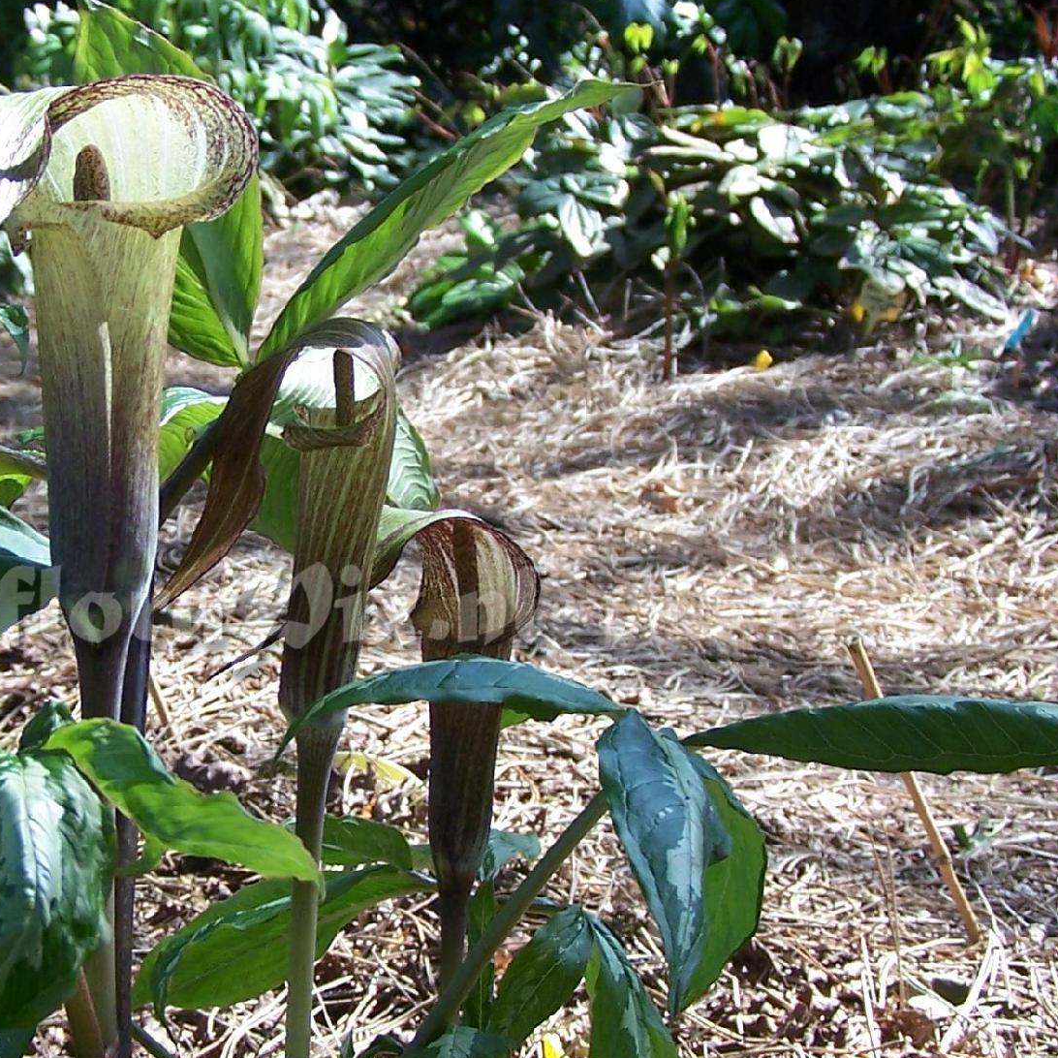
Can you see whether the thin bamboo stake at (917, 801) or the green leaf at (943, 737) is farther from the camera?
Answer: thin bamboo stake
From the camera, how far is the plant stem at (425, 1036)? Use cm. Digits only.
Answer: 58.8
